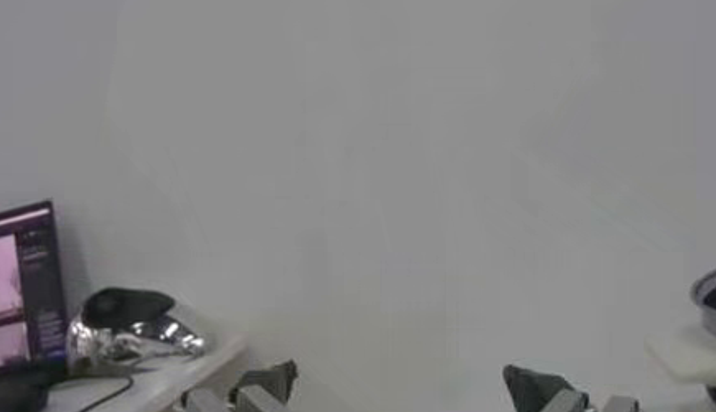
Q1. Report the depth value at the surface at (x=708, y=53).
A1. 61.2 centimetres

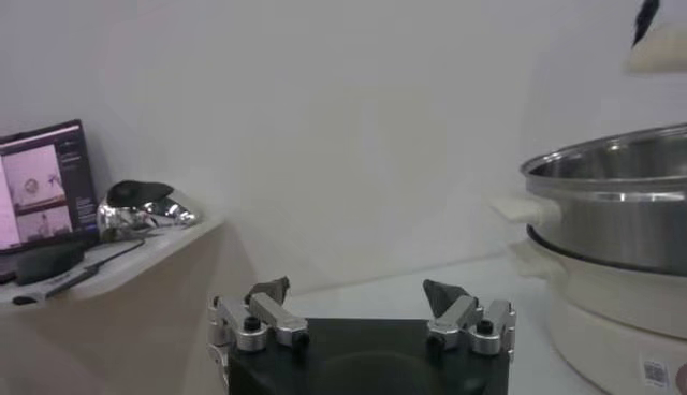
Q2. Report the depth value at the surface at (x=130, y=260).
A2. 46.1 centimetres

